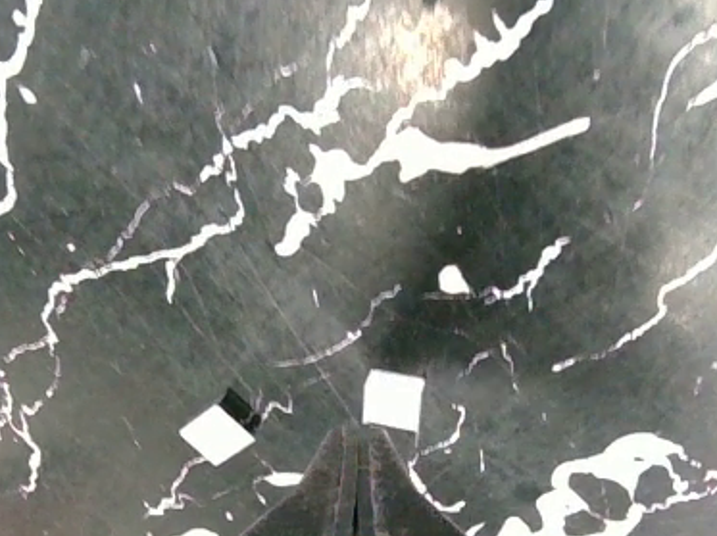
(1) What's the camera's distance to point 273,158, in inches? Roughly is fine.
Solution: 6
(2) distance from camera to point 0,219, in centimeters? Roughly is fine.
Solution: 17
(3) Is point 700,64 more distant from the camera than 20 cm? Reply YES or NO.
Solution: NO.
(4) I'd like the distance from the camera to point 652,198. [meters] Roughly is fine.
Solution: 0.13
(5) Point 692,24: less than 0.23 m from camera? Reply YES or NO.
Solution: YES.
